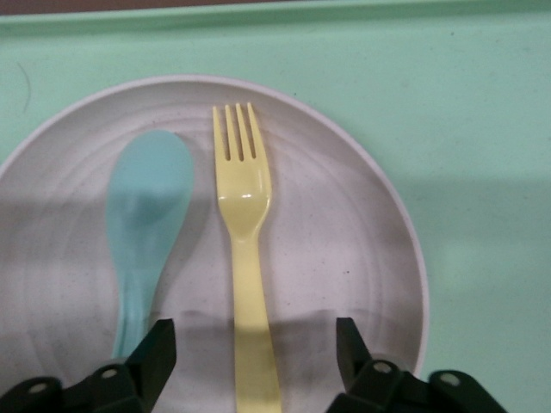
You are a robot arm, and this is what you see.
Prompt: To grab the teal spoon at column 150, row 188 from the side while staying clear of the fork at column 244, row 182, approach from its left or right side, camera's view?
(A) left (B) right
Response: (A)

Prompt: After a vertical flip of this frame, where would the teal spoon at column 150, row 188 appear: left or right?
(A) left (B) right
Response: (A)

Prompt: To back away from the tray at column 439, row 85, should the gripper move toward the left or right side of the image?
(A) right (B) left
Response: (B)

